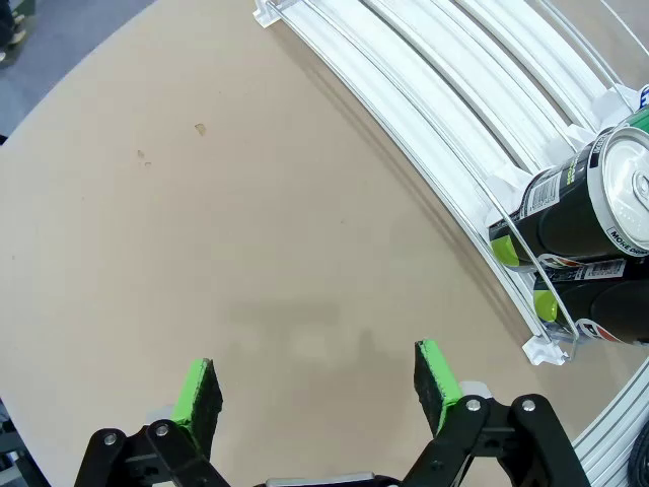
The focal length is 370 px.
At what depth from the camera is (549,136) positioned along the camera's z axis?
0.25 m

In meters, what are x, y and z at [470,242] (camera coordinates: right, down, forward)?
(0.109, -0.003, 0.257)

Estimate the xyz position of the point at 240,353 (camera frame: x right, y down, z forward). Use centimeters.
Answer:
(-6.0, 7.9, 26.0)

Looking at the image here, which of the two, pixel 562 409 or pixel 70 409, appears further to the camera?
pixel 70 409

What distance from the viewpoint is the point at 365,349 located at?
254mm

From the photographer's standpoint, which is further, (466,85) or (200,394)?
(466,85)

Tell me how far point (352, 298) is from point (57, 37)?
210.5 centimetres

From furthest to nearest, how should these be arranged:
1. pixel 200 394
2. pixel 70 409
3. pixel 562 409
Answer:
pixel 70 409 → pixel 562 409 → pixel 200 394

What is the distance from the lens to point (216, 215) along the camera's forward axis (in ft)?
0.89

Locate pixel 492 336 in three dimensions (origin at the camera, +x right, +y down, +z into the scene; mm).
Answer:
(126, 66, 248)

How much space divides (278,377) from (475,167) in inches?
8.39

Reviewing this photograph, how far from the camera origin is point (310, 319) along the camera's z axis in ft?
0.85

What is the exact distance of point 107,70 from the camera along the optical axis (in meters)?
0.30

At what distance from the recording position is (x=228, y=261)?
0.27 m

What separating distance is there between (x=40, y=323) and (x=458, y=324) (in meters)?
0.37

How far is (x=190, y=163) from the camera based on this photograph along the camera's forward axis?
0.913 feet

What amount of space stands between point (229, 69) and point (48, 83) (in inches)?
69.14

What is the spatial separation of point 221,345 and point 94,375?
13.1 cm

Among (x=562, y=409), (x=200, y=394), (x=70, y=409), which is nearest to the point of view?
(x=200, y=394)

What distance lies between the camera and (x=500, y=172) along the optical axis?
216mm

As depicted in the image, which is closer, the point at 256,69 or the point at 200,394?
the point at 200,394

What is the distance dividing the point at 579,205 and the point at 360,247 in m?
0.16

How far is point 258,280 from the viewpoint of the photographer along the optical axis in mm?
265
